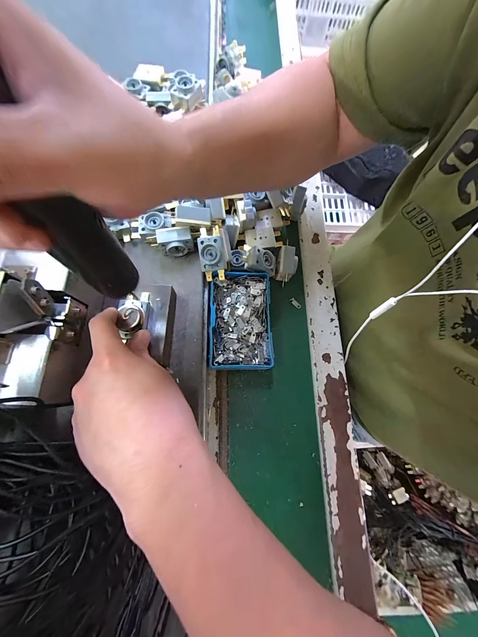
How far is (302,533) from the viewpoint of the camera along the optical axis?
0.25 m

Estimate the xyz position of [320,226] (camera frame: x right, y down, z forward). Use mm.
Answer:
(117, -133, 351)

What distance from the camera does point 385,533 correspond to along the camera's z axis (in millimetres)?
585

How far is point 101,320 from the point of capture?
193 mm

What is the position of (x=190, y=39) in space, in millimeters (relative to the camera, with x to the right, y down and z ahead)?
(-78, -447, 390)

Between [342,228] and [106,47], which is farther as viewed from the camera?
[342,228]

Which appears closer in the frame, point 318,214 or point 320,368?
point 320,368

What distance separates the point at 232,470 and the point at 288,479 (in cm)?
6.2

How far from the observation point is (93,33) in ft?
1.26

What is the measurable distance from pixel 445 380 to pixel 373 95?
0.810 feet

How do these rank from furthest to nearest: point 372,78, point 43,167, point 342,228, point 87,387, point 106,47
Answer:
point 342,228, point 106,47, point 372,78, point 87,387, point 43,167

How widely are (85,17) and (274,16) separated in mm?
362

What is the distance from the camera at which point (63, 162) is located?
8.2cm

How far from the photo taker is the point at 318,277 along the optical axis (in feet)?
1.07

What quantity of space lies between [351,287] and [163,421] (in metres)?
0.27

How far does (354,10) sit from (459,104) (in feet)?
3.96

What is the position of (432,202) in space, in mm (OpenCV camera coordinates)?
(164, -98, 206)

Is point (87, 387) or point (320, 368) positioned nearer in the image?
point (87, 387)

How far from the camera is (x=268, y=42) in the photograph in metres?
0.51

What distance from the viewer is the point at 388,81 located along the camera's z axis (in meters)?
0.19

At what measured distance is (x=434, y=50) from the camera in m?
0.17

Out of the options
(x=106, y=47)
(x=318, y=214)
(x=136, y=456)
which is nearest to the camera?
(x=136, y=456)

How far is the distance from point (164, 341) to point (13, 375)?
0.11 meters
